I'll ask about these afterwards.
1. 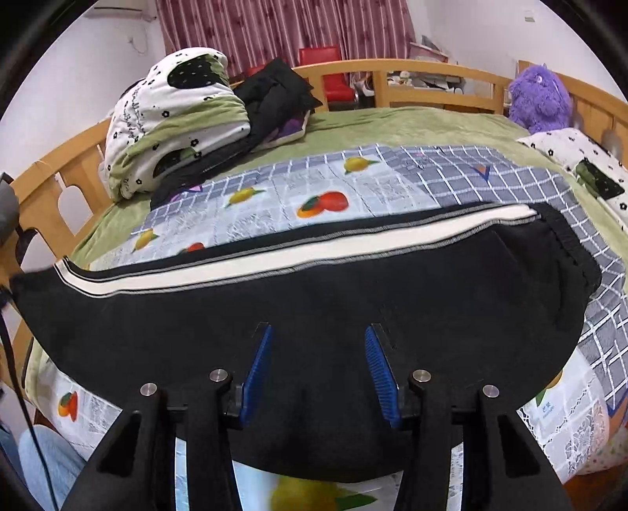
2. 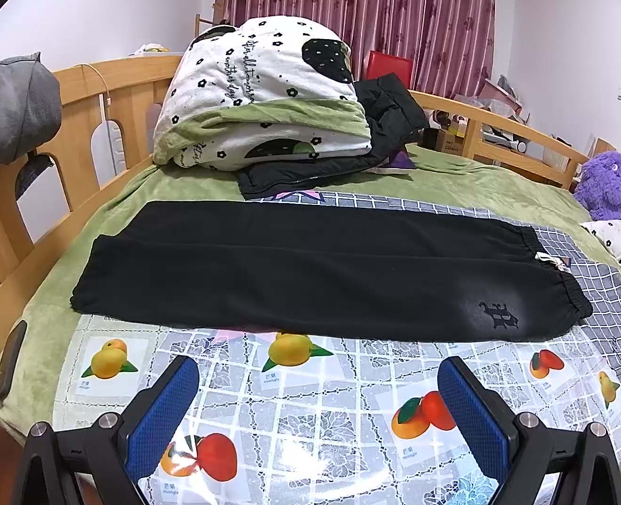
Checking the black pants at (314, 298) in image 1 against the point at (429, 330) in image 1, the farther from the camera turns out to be the black pants at (314, 298) in image 1.
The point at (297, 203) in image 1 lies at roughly 39.2cm from the camera.
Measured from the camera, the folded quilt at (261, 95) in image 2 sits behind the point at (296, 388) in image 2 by 34.7cm.
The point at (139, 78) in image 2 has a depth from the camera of 62.1cm.
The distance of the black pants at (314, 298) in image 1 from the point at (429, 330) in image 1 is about 11.7cm.
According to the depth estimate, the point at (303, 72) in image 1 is 75.6cm from the camera.
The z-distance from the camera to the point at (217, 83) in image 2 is 63.7cm.
